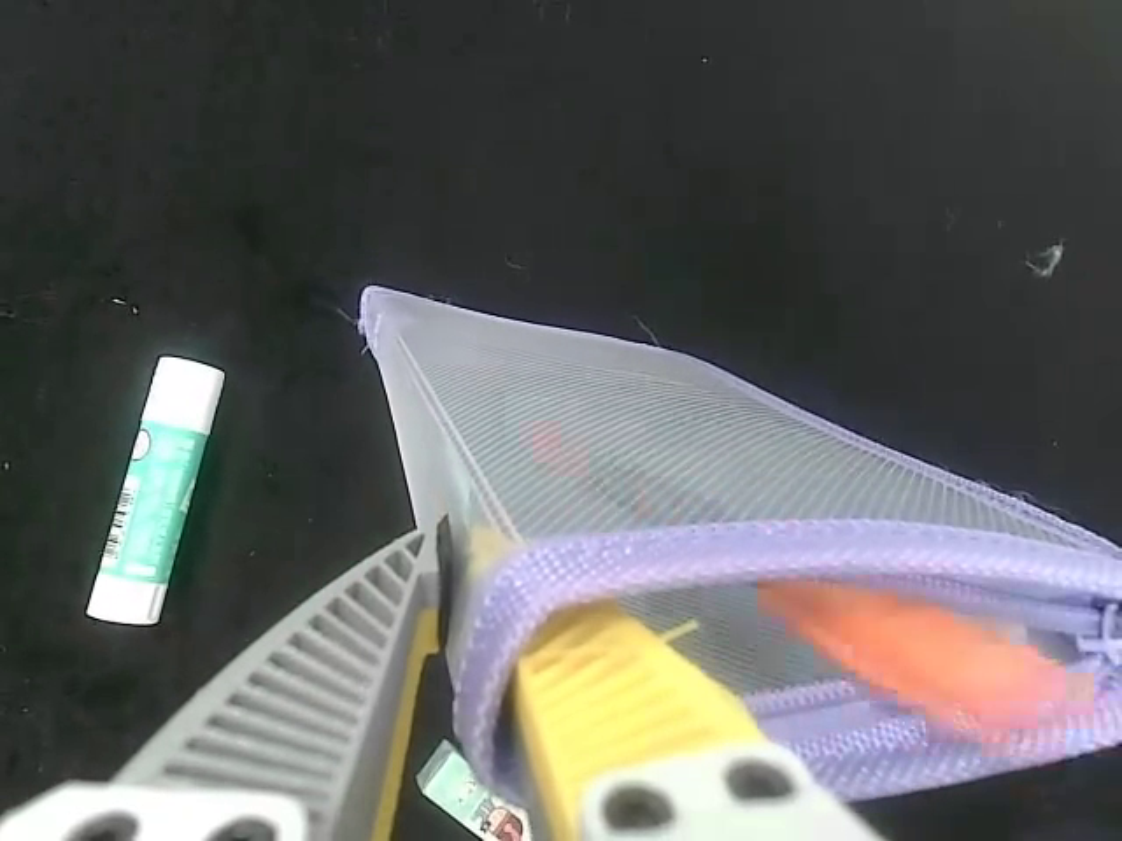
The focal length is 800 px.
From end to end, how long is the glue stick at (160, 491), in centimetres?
About 8.3 cm.
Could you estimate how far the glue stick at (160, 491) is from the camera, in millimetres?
About 248 mm.
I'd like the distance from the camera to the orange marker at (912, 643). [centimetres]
About 13.0 cm.
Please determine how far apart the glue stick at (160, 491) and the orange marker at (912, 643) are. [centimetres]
About 21.4 cm.
